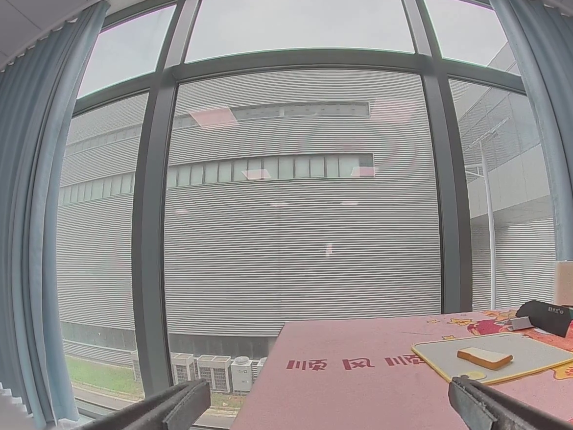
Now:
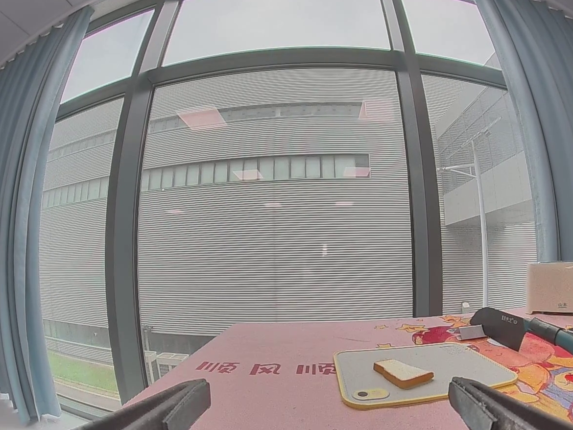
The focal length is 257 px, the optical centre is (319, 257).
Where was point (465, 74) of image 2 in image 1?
[486, 78]
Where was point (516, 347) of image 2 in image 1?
[562, 334]
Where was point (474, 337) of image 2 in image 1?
[523, 327]
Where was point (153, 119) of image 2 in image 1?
[175, 115]
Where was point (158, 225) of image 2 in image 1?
[186, 223]
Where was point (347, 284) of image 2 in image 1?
[379, 281]
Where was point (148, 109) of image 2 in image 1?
[173, 105]
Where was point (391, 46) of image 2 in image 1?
[415, 50]
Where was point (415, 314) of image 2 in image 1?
[443, 310]
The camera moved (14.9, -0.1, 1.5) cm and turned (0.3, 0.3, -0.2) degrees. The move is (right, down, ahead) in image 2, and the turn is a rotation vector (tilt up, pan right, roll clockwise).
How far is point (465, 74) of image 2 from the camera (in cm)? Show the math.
In image 1: (486, 78)
Lens distortion: too large to triangulate
Depth by eye ≈ 111.5 cm
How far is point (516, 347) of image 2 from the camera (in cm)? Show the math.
In image 1: (562, 334)
Lens distortion: too large to triangulate
Depth by eye ≈ 39.2 cm
